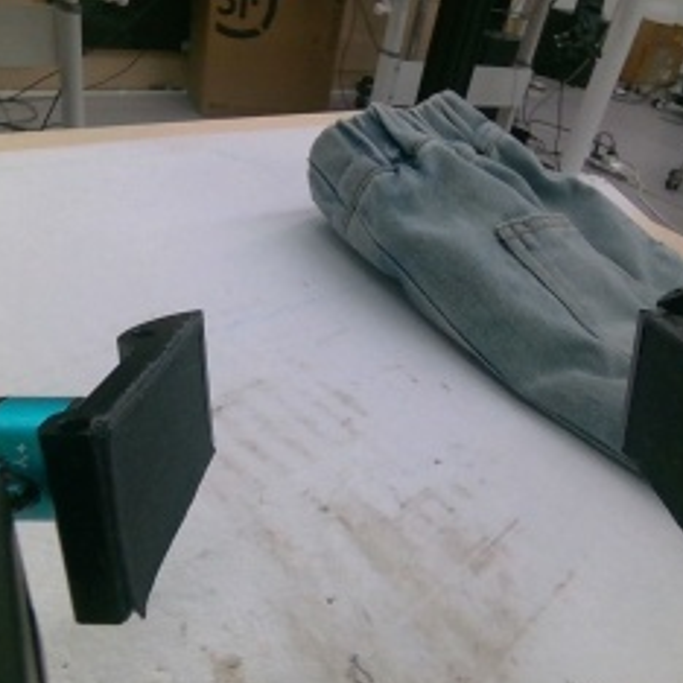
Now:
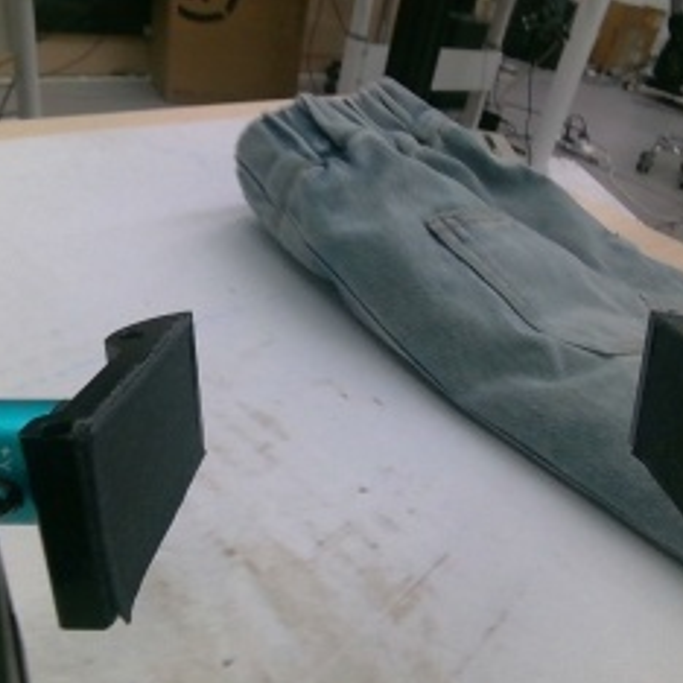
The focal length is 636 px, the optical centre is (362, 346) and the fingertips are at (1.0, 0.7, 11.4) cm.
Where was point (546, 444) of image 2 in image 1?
[602, 427]
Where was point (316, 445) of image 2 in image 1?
[393, 421]
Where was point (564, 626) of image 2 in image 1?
[627, 585]
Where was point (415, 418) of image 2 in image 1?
[481, 402]
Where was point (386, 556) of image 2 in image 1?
[463, 518]
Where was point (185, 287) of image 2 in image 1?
[262, 280]
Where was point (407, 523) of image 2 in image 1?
[479, 492]
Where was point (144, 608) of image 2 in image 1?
[254, 552]
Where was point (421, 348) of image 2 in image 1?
[485, 341]
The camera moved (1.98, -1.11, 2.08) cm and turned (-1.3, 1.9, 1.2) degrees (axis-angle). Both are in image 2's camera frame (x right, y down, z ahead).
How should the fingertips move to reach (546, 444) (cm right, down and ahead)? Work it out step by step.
Match in image 1: (602, 427)
Lens distortion: small
With the camera's turn undone = (602, 427) rotated by (1.3, -1.9, -1.2) degrees = (579, 407)
Shift in y = 407 - 444 = -37 px
Pixels from centre = 407 - 346 = 61 px
Depth = (focal length · move down - pixels from centre · move ahead) / shift = (636 · (-1.11) - 61 · 2.08) / (-37) = (-705.96 - 126.88) / (-37) = -832.84 / (-37) = 22.5 cm
Right of the camera = (x - centre x) · depth / focal length = (546 - 362) · 22.5 / 636 = 6.5 cm
Down from the camera = (y - centre y) · depth / focal length = (444 - 346) · 22.5 / 636 = 3.5 cm
Offset = (right, down, depth) - fingertips = (6.5, 3.5, 22.5) - (1.0, 0.7, 11.4) = (5.5, 2.8, 11.1) cm
Is that point where the fingertips would close? no
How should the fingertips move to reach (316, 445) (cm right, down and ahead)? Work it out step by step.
Match in image 1: (393, 421)
Lens distortion: small
With the camera's turn undone = (393, 421) rotated by (1.3, -1.9, -1.2) degrees = (373, 406)
Shift in x = 373 - 316 = 57 px
Pixels from centre = 373 - 362 = 11 px
Depth = (focal length · move right - pixels from centre · move ahead) / shift = (636 · 1.98 - 11 · 2.08) / 57 = (1259.28 - 22.88) / 57 = 1236.4 / 57 = 21.7 cm
Right of the camera = (x - centre x) · depth / focal length = (316 - 362) · 21.7 / 636 = -1.6 cm
Down from the camera = (y - centre y) · depth / focal length = (445 - 346) · 21.7 / 636 = 3.4 cm
Offset = (right, down, depth) - fingertips = (-1.6, 3.4, 21.7) - (1.0, 0.7, 11.4) = (-2.6, 2.7, 10.3) cm
Is that point where the fingertips would close? no
